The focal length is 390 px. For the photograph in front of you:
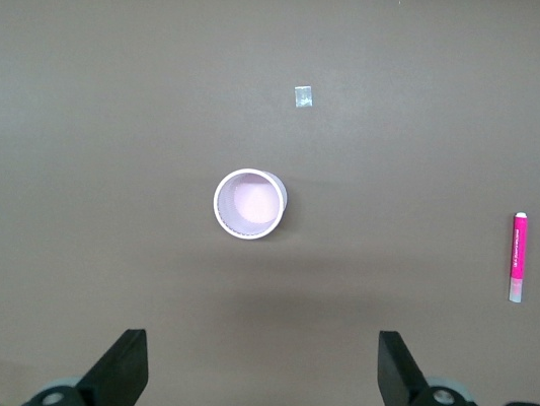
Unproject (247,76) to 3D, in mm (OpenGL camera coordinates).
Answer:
(-32, 183, -565)

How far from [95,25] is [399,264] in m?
0.571

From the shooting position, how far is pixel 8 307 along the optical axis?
65.9 centimetres

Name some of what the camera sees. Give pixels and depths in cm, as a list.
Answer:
- pink cup (250,202): 58.6 cm

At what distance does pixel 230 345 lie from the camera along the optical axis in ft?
2.044

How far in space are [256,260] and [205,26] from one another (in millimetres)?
351

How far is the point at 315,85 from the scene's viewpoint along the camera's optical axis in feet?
1.823

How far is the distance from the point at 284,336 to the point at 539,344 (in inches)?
15.01

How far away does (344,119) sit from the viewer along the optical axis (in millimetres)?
557

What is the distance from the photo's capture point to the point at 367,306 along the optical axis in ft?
1.933

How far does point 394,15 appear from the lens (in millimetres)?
530

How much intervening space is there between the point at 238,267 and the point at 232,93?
0.259 metres

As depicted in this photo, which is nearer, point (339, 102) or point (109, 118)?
point (339, 102)

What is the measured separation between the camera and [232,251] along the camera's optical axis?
0.603m

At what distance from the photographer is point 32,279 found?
2.124 feet

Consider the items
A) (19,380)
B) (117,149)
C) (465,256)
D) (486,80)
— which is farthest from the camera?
(19,380)

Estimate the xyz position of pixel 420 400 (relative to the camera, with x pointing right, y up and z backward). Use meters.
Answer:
(0.041, -0.053, -0.105)

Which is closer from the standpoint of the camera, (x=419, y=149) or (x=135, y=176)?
(x=419, y=149)
